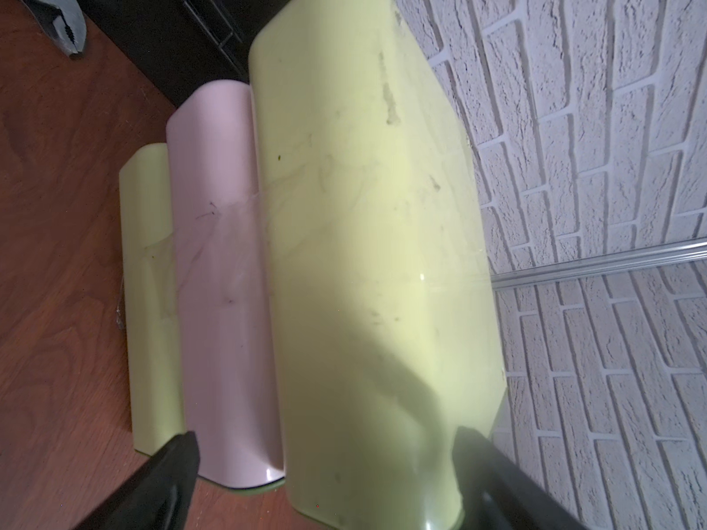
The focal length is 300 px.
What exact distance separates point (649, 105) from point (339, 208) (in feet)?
2.017

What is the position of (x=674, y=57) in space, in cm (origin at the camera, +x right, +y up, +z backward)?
(42.2, 25.7, -43.4)

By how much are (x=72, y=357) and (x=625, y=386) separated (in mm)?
874

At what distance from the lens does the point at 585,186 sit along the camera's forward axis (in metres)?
0.605

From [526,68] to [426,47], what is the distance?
150mm

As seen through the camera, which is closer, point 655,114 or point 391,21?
point 391,21

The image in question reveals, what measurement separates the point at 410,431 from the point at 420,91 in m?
0.137

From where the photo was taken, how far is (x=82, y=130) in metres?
0.217

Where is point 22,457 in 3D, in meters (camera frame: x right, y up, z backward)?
(-0.198, -0.108, -0.159)

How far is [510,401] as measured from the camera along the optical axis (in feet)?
2.384

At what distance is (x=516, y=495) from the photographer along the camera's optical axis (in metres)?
0.068

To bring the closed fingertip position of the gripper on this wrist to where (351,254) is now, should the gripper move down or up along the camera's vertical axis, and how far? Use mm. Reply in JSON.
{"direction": "up", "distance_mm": 55}

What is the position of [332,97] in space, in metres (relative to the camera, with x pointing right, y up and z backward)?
(-0.008, 0.059, -0.113)

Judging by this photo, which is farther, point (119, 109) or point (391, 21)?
point (119, 109)

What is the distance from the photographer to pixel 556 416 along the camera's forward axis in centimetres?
67.0

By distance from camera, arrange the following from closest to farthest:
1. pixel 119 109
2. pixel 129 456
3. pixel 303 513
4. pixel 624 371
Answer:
pixel 303 513 < pixel 129 456 < pixel 119 109 < pixel 624 371

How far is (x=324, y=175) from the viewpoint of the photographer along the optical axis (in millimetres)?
111

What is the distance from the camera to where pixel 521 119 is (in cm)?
52.2

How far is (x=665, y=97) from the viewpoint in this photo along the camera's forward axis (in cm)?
47.3

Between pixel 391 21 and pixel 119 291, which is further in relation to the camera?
pixel 119 291

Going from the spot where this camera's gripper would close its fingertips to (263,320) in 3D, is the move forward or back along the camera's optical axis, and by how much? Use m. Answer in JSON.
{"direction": "forward", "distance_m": 0.034}

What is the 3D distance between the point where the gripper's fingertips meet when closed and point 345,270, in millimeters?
51

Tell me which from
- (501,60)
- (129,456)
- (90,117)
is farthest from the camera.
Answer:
(501,60)

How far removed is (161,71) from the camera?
0.260 metres

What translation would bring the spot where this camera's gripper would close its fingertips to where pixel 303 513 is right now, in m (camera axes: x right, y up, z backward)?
(-0.011, -0.034, -0.013)

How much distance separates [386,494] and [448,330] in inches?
2.32

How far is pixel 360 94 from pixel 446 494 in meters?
0.134
